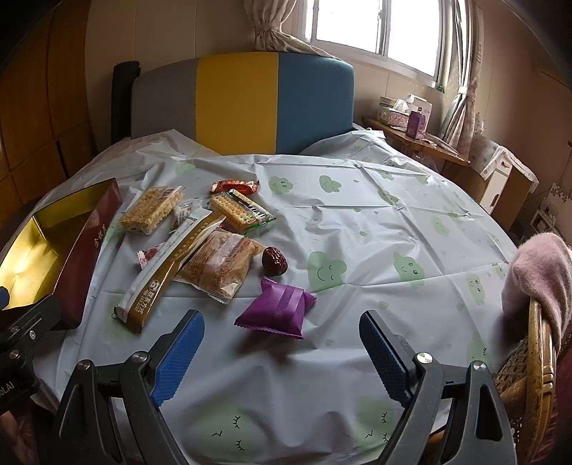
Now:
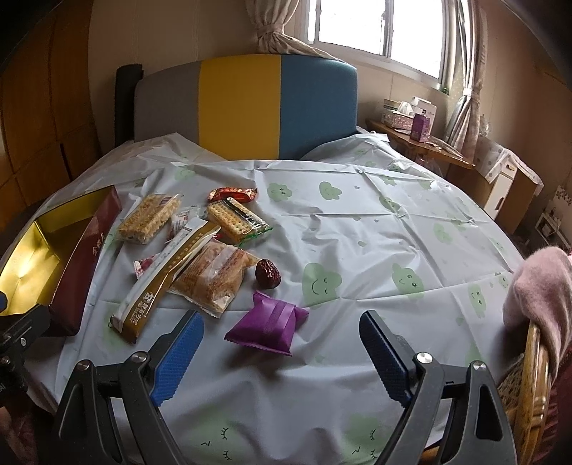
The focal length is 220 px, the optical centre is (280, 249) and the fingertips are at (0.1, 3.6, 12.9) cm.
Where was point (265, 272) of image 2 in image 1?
[272, 258]
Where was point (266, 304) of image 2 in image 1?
[275, 288]
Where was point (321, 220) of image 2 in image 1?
[322, 211]
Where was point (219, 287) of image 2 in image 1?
[227, 273]
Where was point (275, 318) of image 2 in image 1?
[285, 302]
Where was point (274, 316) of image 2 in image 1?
[284, 300]
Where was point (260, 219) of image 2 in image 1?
[264, 209]
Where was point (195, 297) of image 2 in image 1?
[201, 284]
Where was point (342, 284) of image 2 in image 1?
[347, 271]
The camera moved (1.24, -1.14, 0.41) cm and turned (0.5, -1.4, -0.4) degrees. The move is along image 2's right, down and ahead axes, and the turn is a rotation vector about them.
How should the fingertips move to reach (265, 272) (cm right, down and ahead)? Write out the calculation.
Match in image 1: (272, 258)
Lens distortion: too large to triangulate
Estimated depth ~ 22.6 cm
Right of the camera = (x - centre x) * depth / focal length = (265 - 280) * 22.6 / 220 = -1.5 cm
Down from the camera = (y - centre y) * depth / focal length = (272 - 249) * 22.6 / 220 = 2.4 cm
Offset = (right, down, depth) - fingertips = (-1.5, 2.4, 22.6) - (0.1, 3.6, 12.9) = (-1.6, -1.2, 9.7) cm
Would the fingertips close on that exact spot? no
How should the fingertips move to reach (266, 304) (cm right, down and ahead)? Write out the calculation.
Match in image 1: (275, 288)
Lens distortion: small
Corrected for the turn = (275, 288) rotated by (-0.5, 1.4, 0.4) degrees = (280, 290)
Parallax in x = 280 - 266 = 14 px
Pixels from centre = 280 - 280 = 0 px
Depth = (focal length * move right - pixels from centre * move ahead) / parallax = (220 * 1.24 - 0 * 0.41) / 14 = (272.8 - 0) / 14 = 272.8 / 14 = 19.5 cm
Right of the camera = (x - centre x) * depth / focal length = (266 - 280) * 19.5 / 220 = -1.2 cm
Down from the camera = (y - centre y) * depth / focal length = (304 - 249) * 19.5 / 220 = 4.9 cm
Offset = (right, down, depth) - fingertips = (-1.2, 4.9, 19.5) - (0.1, 3.6, 12.9) = (-1.3, 1.3, 6.6) cm
Would the fingertips close on that exact spot? no
